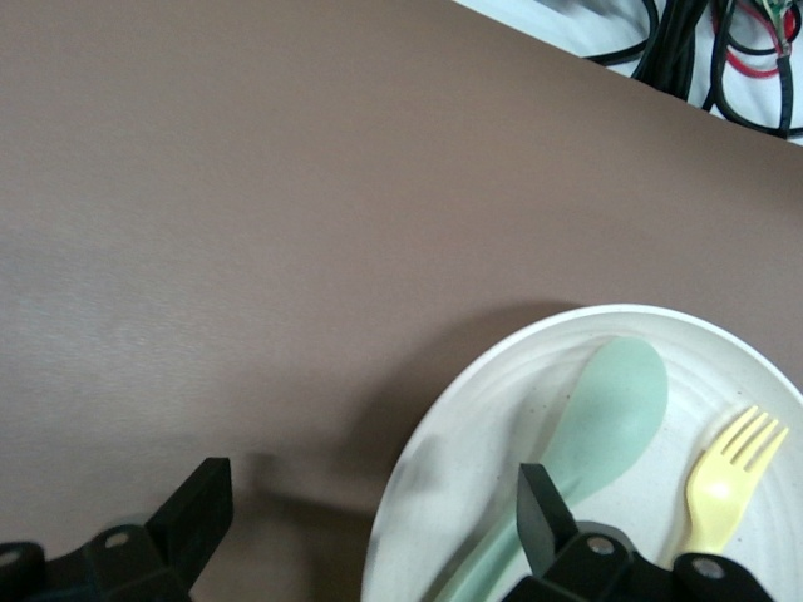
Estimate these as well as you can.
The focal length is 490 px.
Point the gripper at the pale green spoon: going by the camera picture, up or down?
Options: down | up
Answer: up
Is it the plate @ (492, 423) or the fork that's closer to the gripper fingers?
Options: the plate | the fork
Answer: the plate
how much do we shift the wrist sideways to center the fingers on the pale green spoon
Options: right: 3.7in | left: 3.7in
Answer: right: 3.7in
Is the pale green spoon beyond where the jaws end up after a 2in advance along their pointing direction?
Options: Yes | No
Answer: No
